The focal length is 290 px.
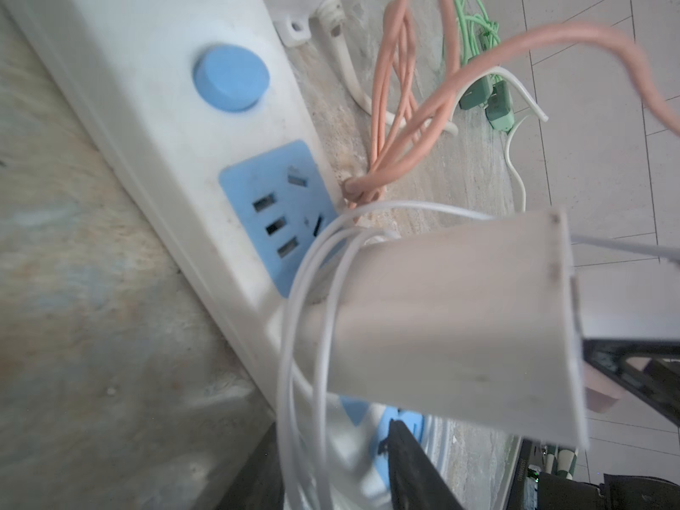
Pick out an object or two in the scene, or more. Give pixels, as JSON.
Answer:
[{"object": "white adapter", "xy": [454, 317]}]

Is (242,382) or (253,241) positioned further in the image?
(242,382)

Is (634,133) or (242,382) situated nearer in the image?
(242,382)

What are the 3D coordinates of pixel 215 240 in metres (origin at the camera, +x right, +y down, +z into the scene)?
(-0.028, -0.003, 0.065)

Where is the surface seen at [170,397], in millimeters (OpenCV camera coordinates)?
(-48, 38, 78)

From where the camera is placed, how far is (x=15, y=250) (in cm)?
6.1

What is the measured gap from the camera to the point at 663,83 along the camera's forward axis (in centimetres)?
42.3

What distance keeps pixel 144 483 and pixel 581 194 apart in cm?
64.9

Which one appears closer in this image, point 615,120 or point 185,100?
point 185,100

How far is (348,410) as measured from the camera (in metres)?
0.090

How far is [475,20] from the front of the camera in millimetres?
393

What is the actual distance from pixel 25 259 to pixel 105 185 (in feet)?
0.076

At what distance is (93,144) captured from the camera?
74 mm

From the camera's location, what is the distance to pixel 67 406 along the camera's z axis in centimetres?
6.3

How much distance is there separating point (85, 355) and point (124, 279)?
0.061 feet

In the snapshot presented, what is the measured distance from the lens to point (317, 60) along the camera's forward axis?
0.145m

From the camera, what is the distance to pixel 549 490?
287 millimetres

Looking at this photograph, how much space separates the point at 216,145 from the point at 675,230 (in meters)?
0.649
